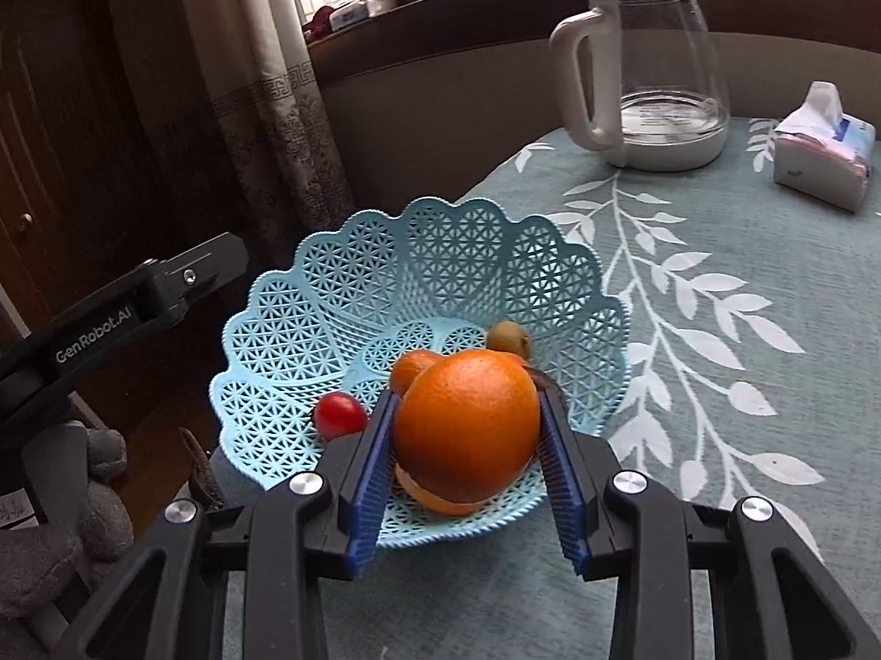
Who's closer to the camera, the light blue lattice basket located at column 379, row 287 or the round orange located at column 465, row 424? round orange
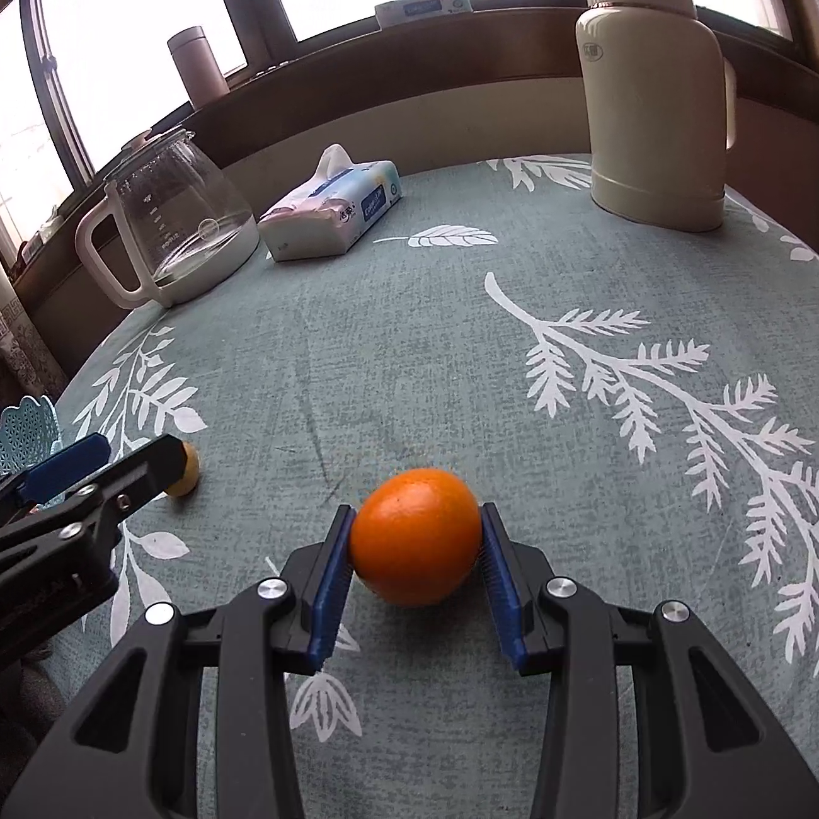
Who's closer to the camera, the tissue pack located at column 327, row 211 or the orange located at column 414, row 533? orange
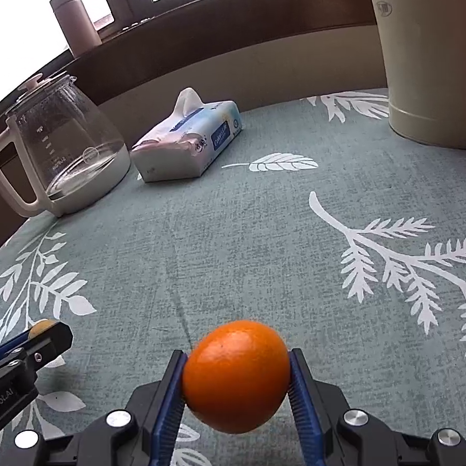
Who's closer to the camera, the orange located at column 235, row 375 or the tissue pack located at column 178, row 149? orange
